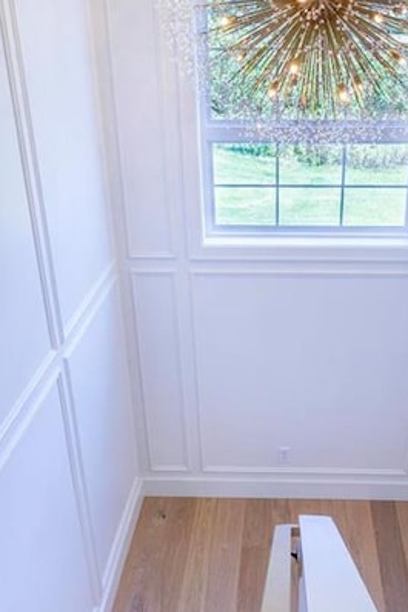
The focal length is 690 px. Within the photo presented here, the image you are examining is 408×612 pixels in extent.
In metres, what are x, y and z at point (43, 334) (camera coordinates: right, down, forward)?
(-0.56, 0.10, 2.52)

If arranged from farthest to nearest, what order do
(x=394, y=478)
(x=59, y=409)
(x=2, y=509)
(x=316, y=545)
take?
(x=394, y=478) → (x=59, y=409) → (x=2, y=509) → (x=316, y=545)

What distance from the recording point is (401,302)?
3436 mm

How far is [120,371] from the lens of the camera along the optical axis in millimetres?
3607

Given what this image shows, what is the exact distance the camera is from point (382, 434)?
3.81 m

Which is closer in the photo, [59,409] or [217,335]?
[59,409]

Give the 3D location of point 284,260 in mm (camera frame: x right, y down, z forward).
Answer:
(402, -228, 3407)

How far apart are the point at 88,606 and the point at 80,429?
823 mm

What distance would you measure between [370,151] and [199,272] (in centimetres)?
102

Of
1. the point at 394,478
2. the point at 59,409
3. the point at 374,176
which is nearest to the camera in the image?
the point at 59,409

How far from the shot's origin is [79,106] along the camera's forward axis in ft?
9.41

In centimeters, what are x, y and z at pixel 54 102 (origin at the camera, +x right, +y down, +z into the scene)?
(-54, -75, 258)

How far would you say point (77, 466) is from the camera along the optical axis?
2.93m

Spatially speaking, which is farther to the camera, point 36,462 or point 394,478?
point 394,478

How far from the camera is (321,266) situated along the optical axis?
3400 millimetres

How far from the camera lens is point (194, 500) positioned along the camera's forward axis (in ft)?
13.5

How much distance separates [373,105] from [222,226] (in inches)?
39.4

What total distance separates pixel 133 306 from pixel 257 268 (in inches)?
26.6

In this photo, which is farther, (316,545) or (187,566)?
(187,566)

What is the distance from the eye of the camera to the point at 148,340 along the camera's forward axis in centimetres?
368

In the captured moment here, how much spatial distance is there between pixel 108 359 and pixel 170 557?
46.3 inches

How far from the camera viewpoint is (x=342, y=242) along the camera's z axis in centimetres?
336

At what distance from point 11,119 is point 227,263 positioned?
148 centimetres
